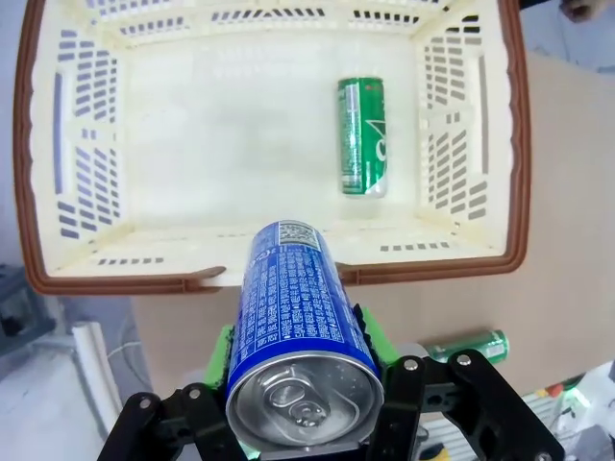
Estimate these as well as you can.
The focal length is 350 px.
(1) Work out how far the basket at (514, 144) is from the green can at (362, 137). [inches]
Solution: About 6.5 inches.
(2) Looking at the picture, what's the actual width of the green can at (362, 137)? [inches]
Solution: About 2.0 inches.
